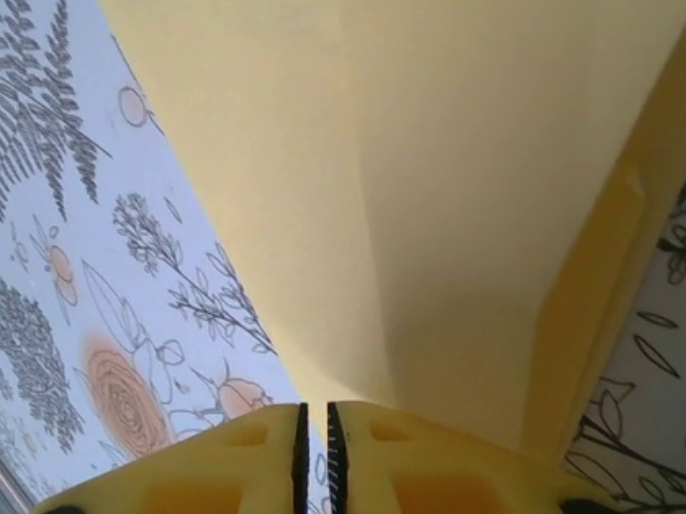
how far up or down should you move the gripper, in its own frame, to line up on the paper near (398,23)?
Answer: up: 2.2 in
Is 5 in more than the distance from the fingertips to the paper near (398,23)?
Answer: yes
